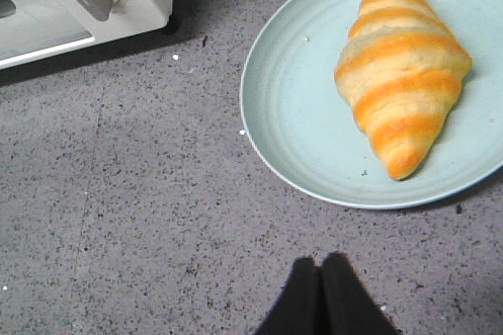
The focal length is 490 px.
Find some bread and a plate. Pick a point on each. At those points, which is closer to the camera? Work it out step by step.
Bread: at (403, 67), depth ~ 29.1 cm
Plate: at (302, 129), depth ~ 34.3 cm
Depths: 29.1 < 34.3
Answer: bread
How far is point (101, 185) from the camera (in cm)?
36.8
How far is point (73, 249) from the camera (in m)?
0.35
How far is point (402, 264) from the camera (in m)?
0.28
